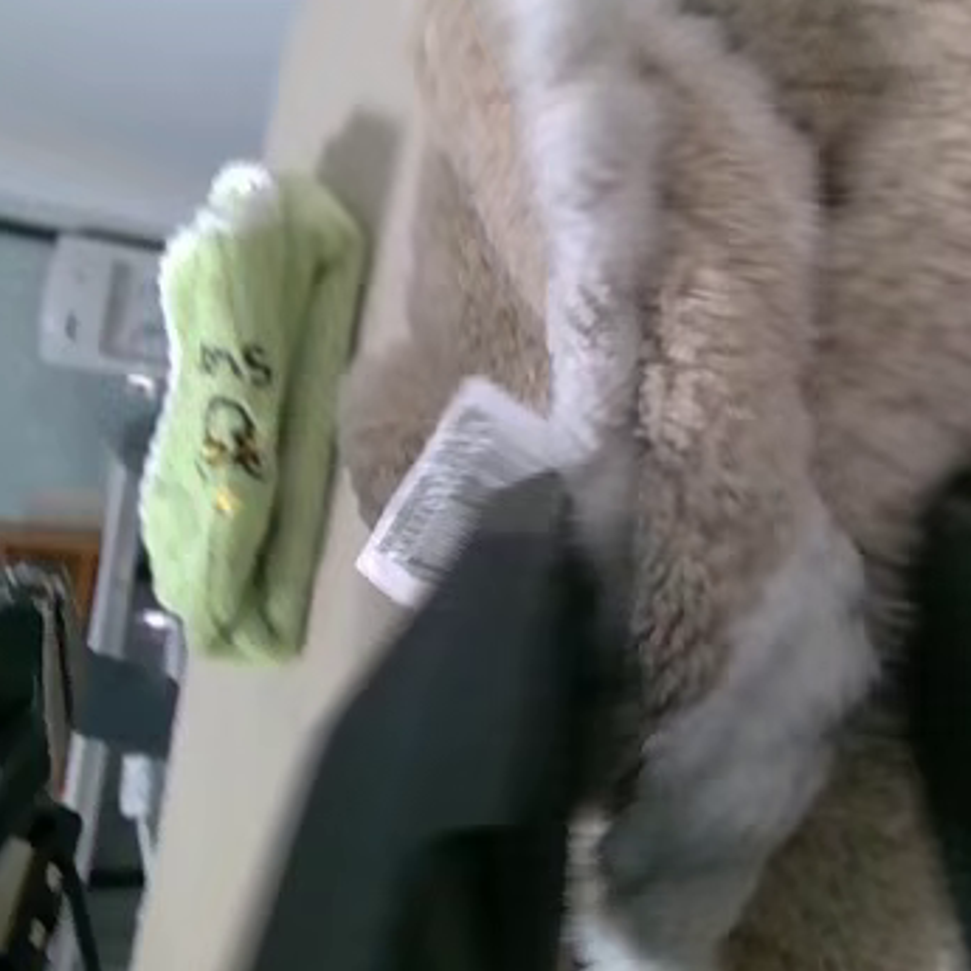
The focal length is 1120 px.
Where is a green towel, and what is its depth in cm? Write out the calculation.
Position in the image: (265, 265)
Opposite edges: (203, 654), (277, 175)
Size in the image = √((277 - 203)² + (654 - 175)²) = 485 px
Real size ≈ 16.4 cm
Distance = focal length × real size / size in the image = 1120 × 16.4 / 485 = 37.9 cm
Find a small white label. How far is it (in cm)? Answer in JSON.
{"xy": [485, 446], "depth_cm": 11.3}
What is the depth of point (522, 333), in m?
0.113
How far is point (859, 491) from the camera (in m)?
0.077
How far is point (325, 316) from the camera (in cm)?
37.1
